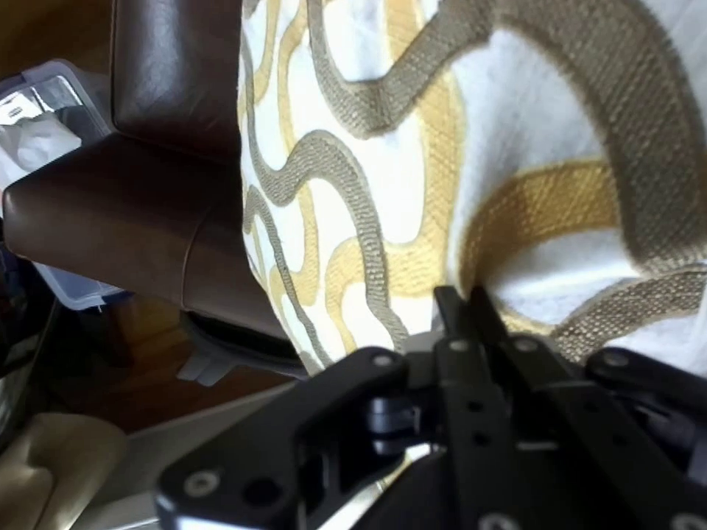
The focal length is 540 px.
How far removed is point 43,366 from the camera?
1520 millimetres

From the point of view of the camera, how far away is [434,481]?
86mm

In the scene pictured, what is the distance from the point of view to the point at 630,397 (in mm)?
112

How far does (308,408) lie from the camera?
0.10 meters

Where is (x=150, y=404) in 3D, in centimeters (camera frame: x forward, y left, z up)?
(155.8, 58.3, -40.2)

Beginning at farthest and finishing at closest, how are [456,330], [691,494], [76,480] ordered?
[76,480]
[456,330]
[691,494]

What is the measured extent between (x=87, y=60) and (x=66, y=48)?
5.6 cm

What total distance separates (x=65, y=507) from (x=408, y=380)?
125.2cm

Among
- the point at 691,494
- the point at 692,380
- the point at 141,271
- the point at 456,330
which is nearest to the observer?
the point at 691,494

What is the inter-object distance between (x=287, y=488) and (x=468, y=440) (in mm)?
30

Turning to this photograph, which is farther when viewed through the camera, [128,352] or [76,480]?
[128,352]

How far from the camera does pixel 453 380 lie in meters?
0.11

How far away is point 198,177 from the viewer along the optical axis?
752mm

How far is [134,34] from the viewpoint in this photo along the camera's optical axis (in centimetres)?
75.4

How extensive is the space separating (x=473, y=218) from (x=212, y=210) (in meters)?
0.57

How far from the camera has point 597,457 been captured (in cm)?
8.4

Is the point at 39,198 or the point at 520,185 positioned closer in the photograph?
the point at 520,185

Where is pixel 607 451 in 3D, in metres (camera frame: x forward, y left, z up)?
(0.085, -0.040, -0.029)

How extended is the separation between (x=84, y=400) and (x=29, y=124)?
90.1cm

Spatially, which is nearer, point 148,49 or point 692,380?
point 692,380

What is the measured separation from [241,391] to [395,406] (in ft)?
4.73

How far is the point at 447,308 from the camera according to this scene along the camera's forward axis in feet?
0.49

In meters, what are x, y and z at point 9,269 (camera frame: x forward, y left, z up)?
(1.429, 0.903, -0.010)
